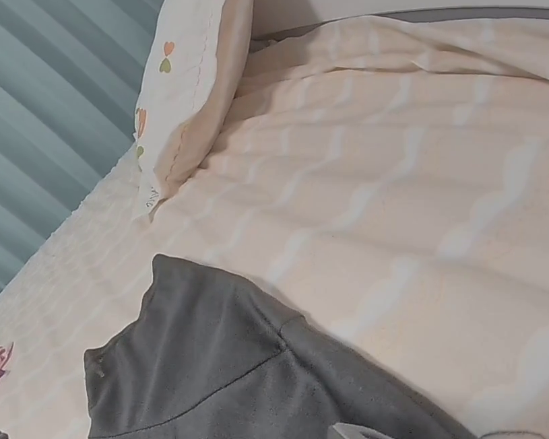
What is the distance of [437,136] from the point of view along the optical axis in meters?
0.241

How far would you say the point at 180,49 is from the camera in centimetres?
42.9

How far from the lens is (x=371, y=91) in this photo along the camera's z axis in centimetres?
34.1

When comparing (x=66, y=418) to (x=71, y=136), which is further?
(x=71, y=136)

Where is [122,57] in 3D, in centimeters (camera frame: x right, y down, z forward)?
(-56.2, -66.7, 124.7)

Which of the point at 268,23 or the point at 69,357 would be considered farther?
the point at 268,23

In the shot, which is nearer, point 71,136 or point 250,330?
point 250,330

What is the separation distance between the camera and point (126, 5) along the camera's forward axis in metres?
1.176

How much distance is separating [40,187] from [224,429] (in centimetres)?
150.3

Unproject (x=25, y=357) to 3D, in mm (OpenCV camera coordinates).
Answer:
(-375, 212, 414)

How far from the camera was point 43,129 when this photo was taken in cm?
120.1

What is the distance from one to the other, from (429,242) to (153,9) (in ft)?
4.700

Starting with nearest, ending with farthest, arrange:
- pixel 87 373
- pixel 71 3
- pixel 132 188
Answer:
pixel 87 373
pixel 132 188
pixel 71 3

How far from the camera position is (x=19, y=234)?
51.16 inches

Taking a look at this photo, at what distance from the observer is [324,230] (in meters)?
0.245

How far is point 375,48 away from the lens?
0.372m

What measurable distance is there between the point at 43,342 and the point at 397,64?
564 millimetres

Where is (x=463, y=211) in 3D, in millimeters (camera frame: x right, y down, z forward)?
(105, -6, 192)

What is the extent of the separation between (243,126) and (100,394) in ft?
1.217

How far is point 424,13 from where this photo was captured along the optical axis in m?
0.317

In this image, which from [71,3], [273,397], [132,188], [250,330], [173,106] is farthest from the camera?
[71,3]

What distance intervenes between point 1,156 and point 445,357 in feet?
5.276

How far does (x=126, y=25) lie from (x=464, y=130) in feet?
4.538
